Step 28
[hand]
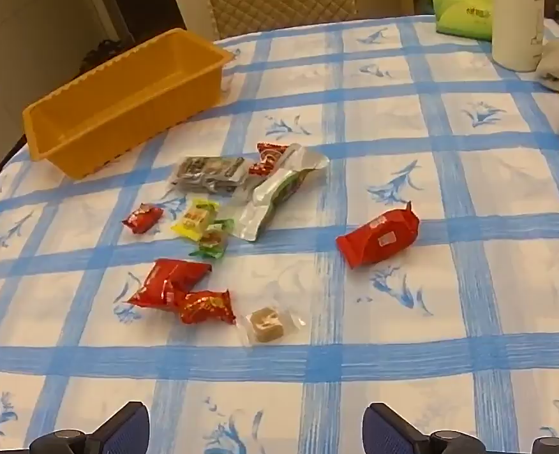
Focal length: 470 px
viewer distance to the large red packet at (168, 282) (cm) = 35.9
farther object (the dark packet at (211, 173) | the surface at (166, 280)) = dark packet at (211, 173)
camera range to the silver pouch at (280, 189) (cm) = 42.3
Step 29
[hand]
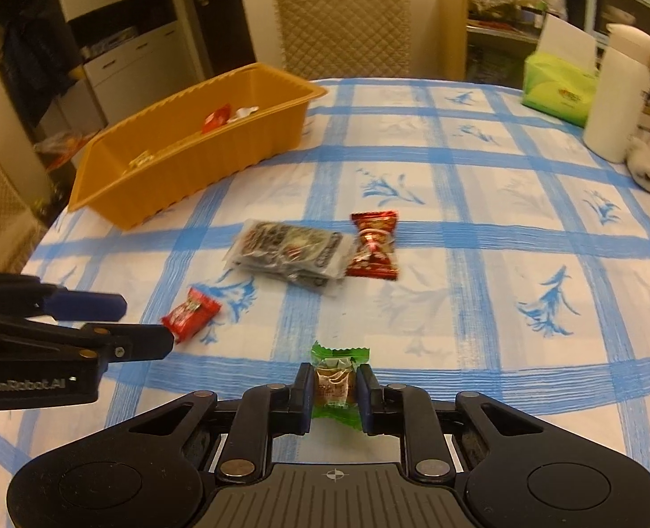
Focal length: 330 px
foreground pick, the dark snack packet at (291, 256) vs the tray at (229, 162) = dark snack packet
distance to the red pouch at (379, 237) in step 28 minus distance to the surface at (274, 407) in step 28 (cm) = 5.6
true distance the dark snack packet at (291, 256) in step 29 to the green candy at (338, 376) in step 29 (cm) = 10.1
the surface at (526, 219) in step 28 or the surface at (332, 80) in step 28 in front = surface at (526, 219) in step 28
